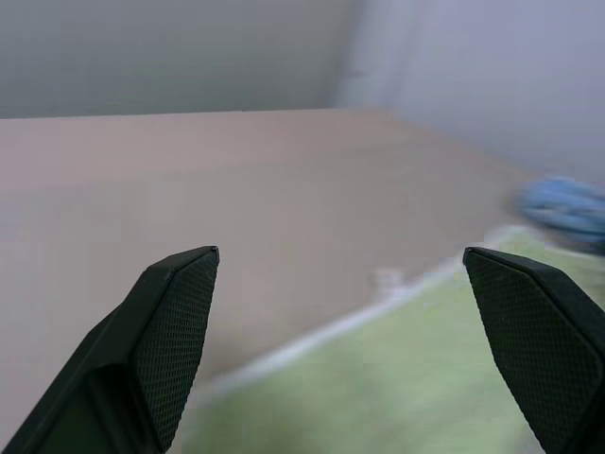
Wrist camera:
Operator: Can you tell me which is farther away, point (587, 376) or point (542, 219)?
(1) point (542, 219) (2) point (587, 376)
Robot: (1) point (542, 219)
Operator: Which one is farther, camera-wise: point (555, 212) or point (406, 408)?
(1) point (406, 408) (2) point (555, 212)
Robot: (2) point (555, 212)
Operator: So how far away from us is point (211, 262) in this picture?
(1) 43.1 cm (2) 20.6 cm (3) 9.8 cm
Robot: (3) 9.8 cm
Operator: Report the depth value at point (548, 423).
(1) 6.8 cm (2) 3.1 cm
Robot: (1) 6.8 cm
